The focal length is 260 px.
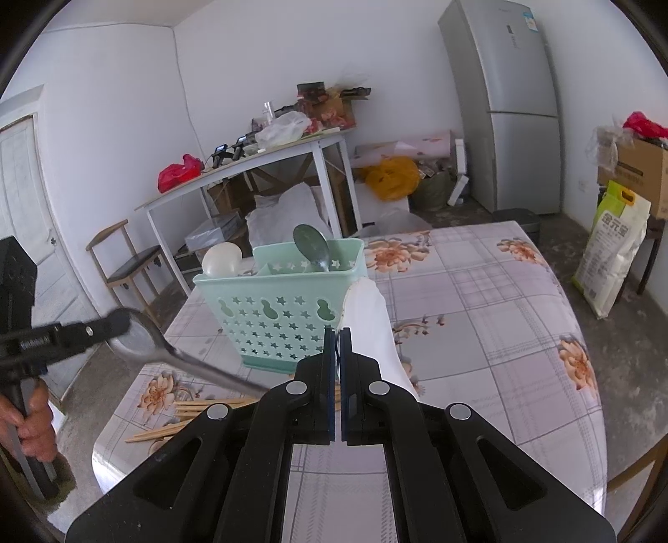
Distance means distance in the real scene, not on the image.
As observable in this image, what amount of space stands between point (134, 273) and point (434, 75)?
248.5 centimetres

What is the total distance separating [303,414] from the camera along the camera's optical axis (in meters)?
0.07

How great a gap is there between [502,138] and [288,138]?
1.25 m

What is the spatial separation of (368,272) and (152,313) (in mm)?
1468

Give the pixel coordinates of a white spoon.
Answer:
(372, 330)

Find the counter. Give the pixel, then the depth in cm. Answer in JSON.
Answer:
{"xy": [480, 334], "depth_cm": 27.1}

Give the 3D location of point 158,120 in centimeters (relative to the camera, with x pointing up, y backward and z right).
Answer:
(139.1, -154.9, -165.4)

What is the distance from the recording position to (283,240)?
155.3 centimetres

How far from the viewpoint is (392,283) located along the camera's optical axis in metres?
0.40

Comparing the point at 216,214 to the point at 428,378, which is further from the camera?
the point at 216,214

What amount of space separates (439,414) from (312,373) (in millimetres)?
46

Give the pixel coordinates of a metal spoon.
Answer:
(167, 349)

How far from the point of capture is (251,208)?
183.2 centimetres

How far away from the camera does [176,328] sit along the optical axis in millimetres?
420

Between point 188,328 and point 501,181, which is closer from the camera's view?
point 188,328

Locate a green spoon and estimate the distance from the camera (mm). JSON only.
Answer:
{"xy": [311, 247], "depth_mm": 242}

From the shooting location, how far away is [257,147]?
1.08 metres

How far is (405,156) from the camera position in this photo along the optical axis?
62.35 inches

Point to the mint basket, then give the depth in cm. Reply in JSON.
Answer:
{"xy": [280, 318], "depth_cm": 23.7}

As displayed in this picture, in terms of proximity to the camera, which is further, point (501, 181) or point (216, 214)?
point (216, 214)

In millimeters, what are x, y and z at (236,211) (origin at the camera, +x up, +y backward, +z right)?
(404, -1509, -669)

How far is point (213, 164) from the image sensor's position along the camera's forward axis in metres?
1.34
